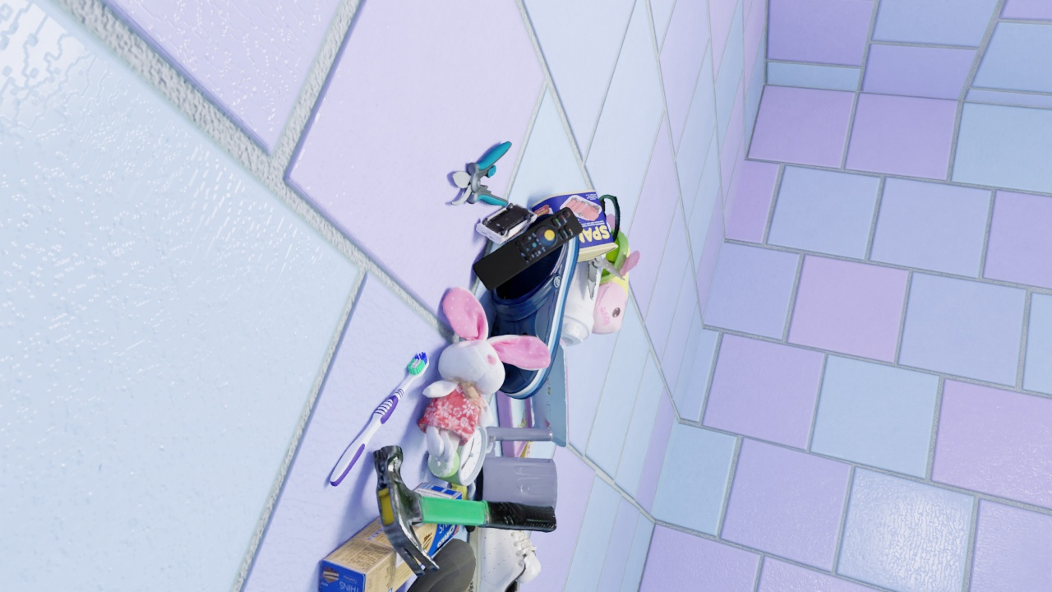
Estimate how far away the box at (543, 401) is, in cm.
112.6
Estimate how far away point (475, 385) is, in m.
0.845
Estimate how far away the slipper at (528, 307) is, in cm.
99.7
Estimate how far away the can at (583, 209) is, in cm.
109.4
